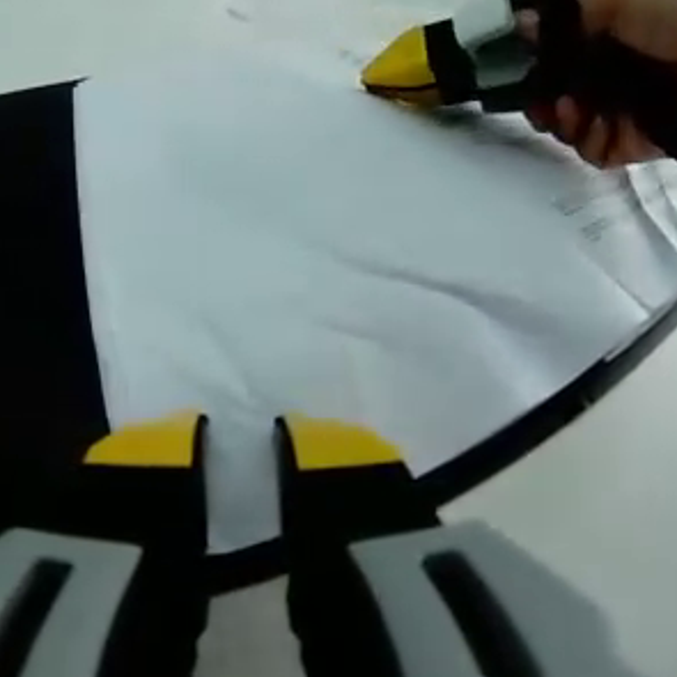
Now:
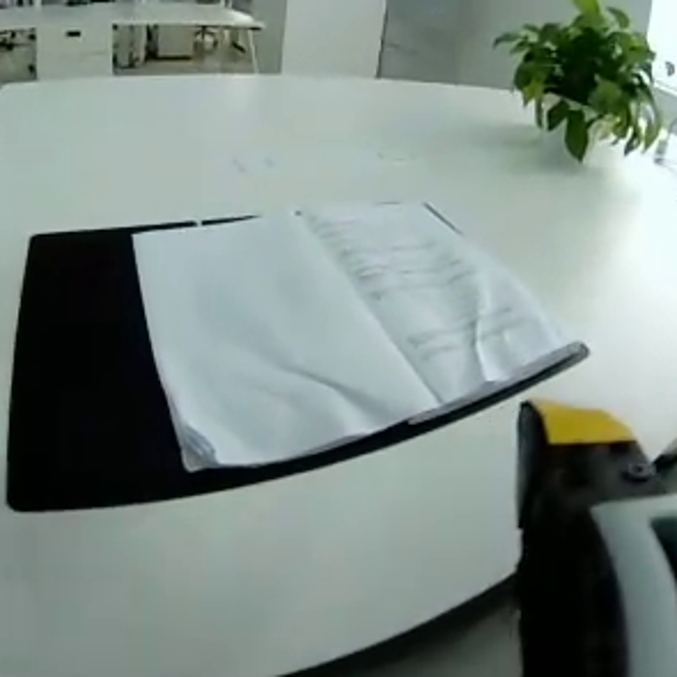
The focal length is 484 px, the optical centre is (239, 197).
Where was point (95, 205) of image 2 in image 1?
[30, 65]
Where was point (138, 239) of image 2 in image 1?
[80, 91]
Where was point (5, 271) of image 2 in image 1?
out of view
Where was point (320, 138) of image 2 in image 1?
out of view
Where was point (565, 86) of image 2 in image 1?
out of view
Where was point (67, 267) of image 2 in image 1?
out of view
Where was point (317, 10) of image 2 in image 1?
out of view
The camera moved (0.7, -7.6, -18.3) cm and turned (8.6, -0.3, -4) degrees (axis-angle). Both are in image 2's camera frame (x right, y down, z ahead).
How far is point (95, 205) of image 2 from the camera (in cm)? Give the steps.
Same point in image 1: (30, 65)
Lens distortion: too large to triangulate
Depth by eye ≈ 56.5 cm
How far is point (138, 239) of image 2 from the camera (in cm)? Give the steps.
Same point in image 1: (80, 91)
Lens distortion: too large to triangulate
Depth by eye ≈ 50.2 cm
